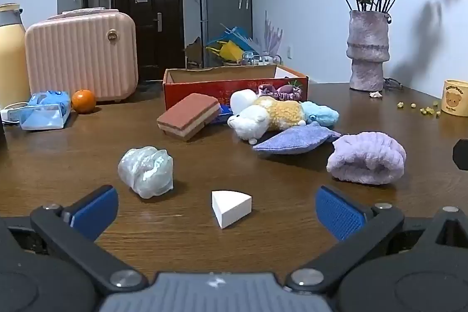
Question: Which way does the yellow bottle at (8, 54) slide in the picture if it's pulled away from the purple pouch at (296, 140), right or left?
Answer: left

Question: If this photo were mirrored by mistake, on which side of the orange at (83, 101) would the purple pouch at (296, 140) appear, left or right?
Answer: left

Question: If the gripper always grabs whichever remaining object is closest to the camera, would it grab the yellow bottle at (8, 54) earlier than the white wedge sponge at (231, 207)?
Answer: no

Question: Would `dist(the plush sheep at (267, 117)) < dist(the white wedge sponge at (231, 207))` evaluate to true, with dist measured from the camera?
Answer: no

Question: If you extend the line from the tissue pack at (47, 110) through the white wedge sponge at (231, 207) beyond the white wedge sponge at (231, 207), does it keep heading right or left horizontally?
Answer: right

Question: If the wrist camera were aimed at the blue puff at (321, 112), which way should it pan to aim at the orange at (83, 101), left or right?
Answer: left

